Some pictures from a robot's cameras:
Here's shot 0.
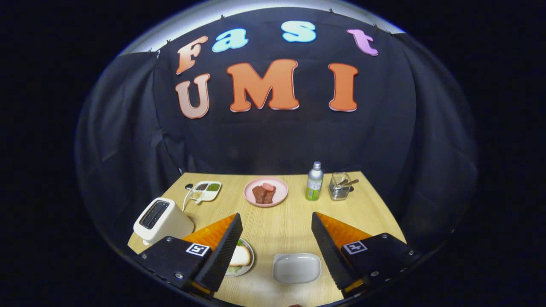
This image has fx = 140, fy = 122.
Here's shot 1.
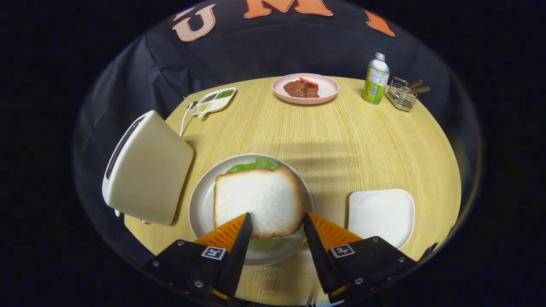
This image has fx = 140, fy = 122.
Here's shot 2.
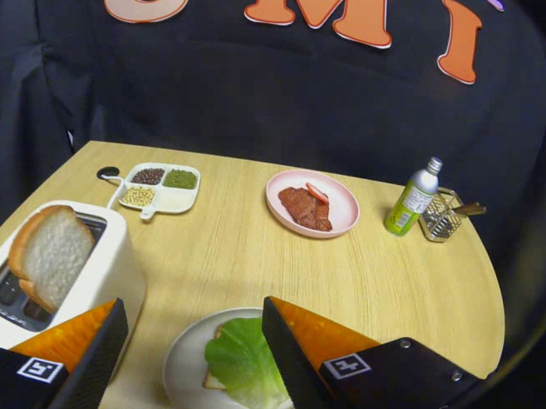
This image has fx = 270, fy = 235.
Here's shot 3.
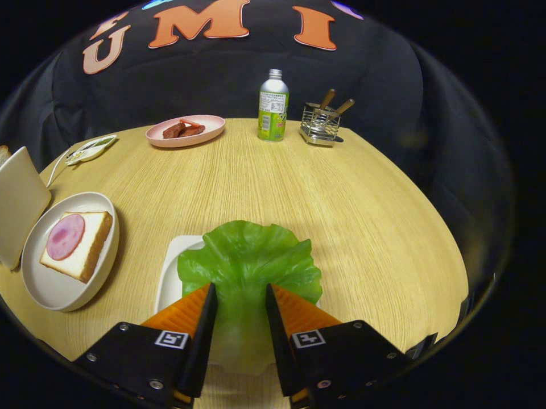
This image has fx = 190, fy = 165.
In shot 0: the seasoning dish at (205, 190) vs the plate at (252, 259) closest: the plate
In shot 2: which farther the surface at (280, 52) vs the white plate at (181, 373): the surface at (280, 52)
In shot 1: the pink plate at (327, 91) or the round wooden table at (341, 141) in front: the round wooden table
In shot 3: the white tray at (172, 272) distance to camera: 147 millimetres
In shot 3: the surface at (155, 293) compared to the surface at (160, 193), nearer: the surface at (155, 293)
